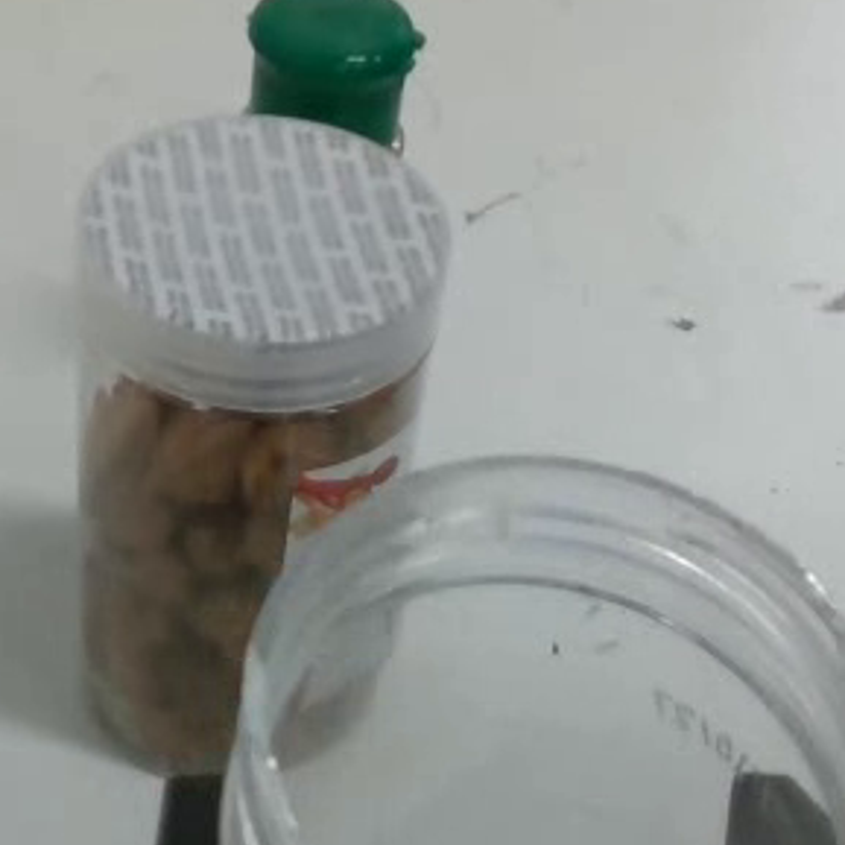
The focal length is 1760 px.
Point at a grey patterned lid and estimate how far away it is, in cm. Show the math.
Location: (258, 249)
Endpoints: (83, 263), (445, 263)
Size in pixels = 445 - 83 = 362 px
Physical size ≈ 6.1 cm
Depth = focal length · physical size / size in pixels = 1760 · 6.1 / 362 = 29.7 cm
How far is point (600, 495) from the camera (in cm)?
19.4
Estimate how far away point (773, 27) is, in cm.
60.3
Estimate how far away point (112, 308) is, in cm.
29.7
